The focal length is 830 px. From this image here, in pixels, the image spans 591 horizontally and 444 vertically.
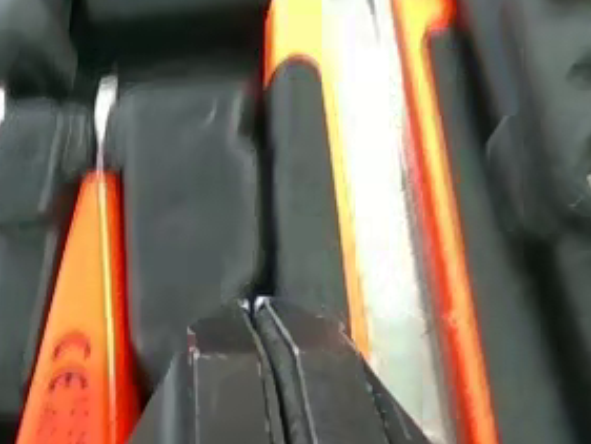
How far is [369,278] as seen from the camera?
0.12 metres

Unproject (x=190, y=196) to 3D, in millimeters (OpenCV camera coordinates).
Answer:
(-15, -4, 120)

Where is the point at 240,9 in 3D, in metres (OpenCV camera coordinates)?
(-0.010, -0.037, 0.146)

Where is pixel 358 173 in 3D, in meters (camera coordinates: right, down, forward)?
(0.009, -0.007, 0.131)

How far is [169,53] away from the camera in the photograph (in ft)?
0.49

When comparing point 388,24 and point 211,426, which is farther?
point 388,24

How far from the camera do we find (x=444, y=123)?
124mm

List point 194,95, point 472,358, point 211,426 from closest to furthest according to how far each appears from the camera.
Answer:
point 211,426 → point 472,358 → point 194,95

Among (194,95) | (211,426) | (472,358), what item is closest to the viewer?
(211,426)

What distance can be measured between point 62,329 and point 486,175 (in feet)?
0.21

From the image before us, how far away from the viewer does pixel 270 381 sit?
0.257 feet

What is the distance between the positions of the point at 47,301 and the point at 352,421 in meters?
0.06

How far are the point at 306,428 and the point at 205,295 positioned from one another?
0.05m

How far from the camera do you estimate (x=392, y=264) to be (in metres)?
0.12

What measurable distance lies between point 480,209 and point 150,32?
68 mm

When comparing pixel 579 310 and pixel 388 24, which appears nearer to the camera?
pixel 579 310

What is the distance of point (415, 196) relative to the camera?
0.402 feet

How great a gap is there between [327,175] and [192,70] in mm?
43

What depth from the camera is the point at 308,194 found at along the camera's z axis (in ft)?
0.39

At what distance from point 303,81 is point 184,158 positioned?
2.3 cm

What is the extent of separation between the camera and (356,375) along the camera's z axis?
0.08 meters

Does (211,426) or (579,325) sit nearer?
(211,426)

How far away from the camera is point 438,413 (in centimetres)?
11.1
